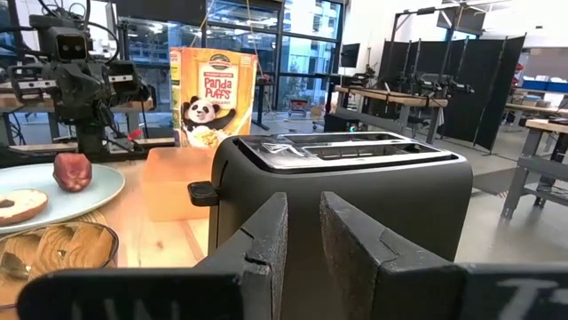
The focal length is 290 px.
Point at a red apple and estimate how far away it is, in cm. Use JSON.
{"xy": [72, 164], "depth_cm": 48.4}
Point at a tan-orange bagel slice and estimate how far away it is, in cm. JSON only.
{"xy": [22, 203], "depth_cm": 41.5}
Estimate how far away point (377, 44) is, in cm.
367.0
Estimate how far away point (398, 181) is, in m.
0.214
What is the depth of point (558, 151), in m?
2.156
